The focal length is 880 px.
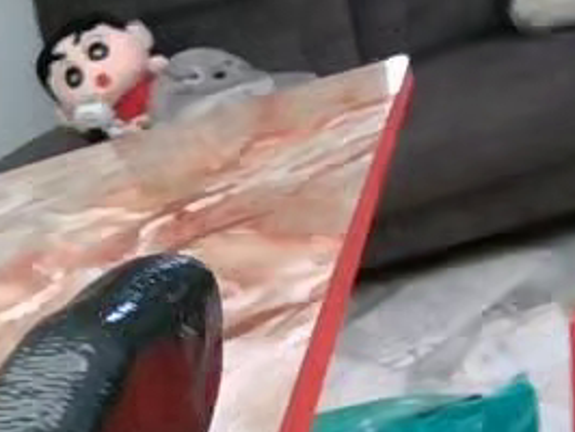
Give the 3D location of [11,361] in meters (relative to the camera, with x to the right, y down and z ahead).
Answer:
(-0.022, 0.012, 0.073)

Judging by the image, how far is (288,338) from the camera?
1.150 feet

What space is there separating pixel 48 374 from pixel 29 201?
73.2 cm

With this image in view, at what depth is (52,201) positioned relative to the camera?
0.741 metres

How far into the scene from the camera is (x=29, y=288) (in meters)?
0.539

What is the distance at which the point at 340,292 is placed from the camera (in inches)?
15.54

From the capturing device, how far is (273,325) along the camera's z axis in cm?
36.6

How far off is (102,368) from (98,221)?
57.1cm

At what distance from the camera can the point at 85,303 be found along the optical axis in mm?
81

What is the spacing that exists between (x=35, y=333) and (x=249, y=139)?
25.11 inches

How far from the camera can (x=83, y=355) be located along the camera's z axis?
72 millimetres

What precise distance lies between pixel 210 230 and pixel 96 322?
447mm

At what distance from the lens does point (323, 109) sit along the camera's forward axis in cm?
72.5

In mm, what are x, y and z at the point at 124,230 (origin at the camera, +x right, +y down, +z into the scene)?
(-104, 10, 588)

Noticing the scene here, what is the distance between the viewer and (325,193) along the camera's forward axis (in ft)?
1.685

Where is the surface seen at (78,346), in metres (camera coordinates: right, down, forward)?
(-0.017, 0.011, 0.073)
